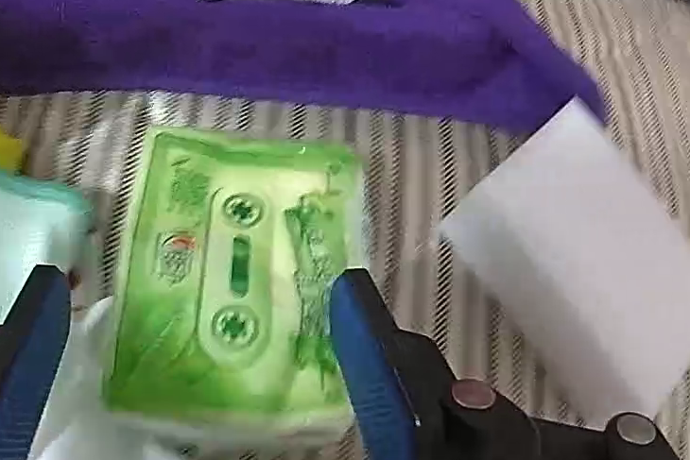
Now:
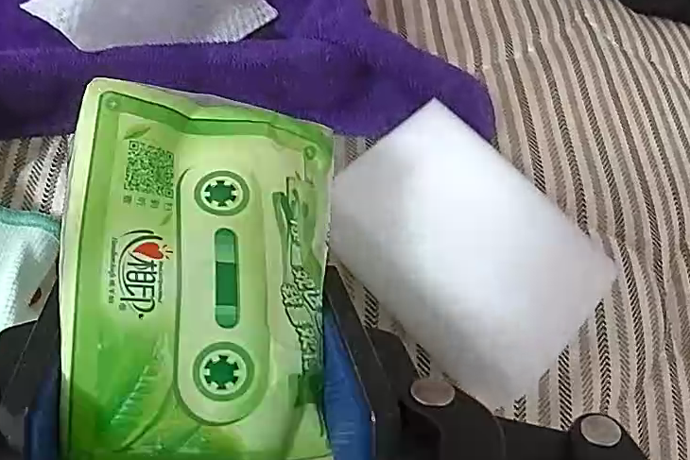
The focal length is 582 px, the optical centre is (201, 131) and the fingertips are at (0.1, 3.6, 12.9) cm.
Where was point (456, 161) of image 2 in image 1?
[598, 165]
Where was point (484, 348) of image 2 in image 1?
[614, 366]
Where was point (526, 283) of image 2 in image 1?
[655, 301]
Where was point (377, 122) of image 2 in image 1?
[497, 111]
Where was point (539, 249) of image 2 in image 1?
[667, 265]
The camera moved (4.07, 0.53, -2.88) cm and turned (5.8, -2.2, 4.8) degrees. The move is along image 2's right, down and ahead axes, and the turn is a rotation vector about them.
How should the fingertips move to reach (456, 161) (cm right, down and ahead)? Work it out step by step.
Same point in image 1: (598, 165)
Lens distortion: too large to triangulate
Estimated depth ≈ 15.4 cm
Right of the camera ≈ 7.2 cm
Down from the camera ≈ 0.9 cm
From the fingertips = (right, down, depth) - fingertips = (7.2, 0.9, 15.4) - (0.1, 3.6, 12.9) = (7.1, -2.7, 2.5) cm
Would the fingertips close on that exact spot? no
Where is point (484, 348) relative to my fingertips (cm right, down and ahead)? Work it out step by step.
Same point in image 1: (614, 366)
Lens distortion: too large to triangulate
Estimated depth ≈ 12.6 cm
Right of the camera ≈ 7.1 cm
Down from the camera ≈ 5.4 cm
From the fingertips = (right, down, depth) - fingertips = (7.1, 5.4, 12.6) - (0.1, 3.6, 12.9) = (7.0, 1.8, -0.3) cm
Would the fingertips close on that exact spot? no
